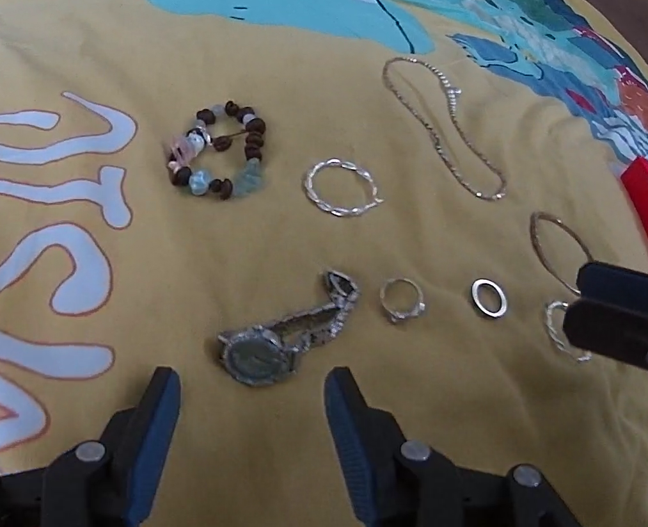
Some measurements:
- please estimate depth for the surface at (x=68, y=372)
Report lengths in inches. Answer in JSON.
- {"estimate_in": 4.2}
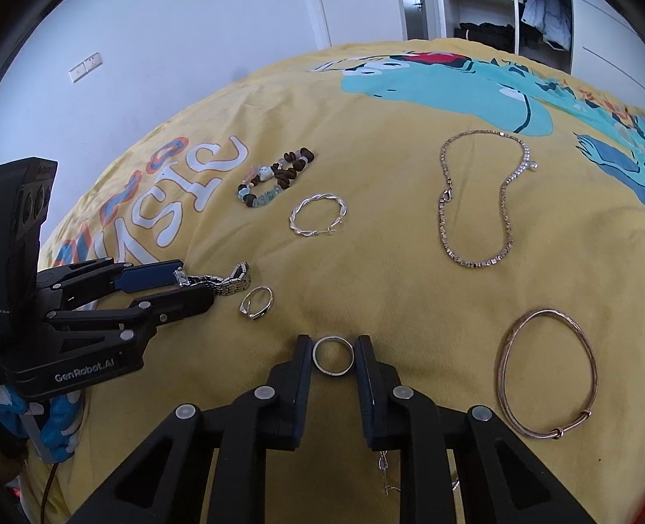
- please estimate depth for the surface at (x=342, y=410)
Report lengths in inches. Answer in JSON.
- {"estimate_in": 3.7}
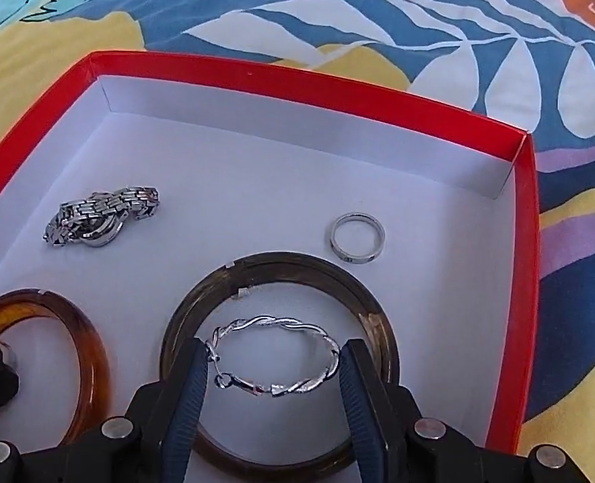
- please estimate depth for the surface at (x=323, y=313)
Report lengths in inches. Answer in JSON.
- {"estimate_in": 5.4}
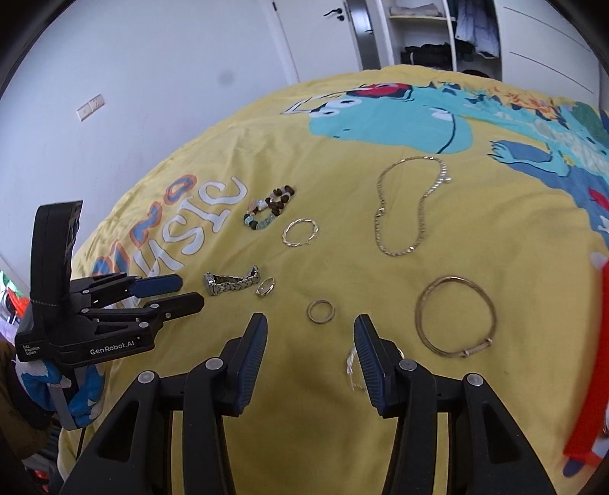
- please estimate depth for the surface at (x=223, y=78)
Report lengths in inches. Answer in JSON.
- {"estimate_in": 51.2}
